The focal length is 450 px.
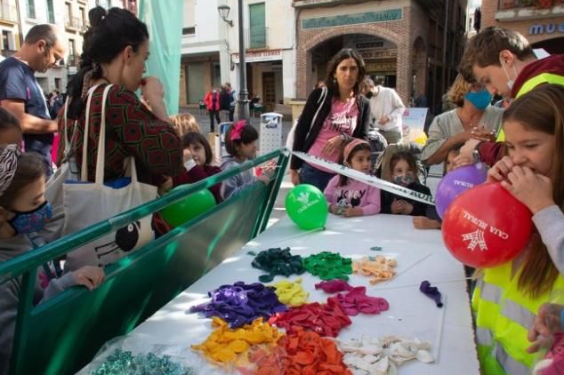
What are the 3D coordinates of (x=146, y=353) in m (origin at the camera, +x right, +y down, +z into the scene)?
(-0.47, 0.57, 1.52)

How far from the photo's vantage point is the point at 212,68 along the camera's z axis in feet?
81.1

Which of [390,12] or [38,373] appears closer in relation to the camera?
[38,373]

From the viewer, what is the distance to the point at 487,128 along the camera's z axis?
3.27 metres

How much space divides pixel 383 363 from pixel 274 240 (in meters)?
1.39

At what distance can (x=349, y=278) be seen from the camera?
7.29 feet

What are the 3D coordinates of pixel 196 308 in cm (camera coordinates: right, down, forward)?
(-36, 50, 184)

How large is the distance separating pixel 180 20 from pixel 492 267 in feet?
14.8

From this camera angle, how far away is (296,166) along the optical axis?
3.85 meters

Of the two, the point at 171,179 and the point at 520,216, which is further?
the point at 171,179

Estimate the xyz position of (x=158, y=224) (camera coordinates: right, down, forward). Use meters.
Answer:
(-0.64, 0.19, 2.29)

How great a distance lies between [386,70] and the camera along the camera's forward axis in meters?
21.1

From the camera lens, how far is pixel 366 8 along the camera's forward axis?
18181 mm

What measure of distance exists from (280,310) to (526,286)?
870mm

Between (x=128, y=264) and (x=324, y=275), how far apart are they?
38.1 inches

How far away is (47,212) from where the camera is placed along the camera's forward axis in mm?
1617

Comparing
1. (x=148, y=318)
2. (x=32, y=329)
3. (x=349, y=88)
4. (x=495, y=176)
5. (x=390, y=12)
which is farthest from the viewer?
(x=390, y=12)

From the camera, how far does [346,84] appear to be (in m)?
3.73

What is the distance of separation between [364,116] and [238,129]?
3.92 feet

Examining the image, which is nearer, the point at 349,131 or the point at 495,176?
the point at 495,176

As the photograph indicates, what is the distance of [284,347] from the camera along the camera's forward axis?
5.16ft

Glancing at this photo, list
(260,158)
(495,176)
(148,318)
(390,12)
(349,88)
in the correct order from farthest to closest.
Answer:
(390,12), (349,88), (260,158), (148,318), (495,176)

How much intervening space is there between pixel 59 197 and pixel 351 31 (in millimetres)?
18055
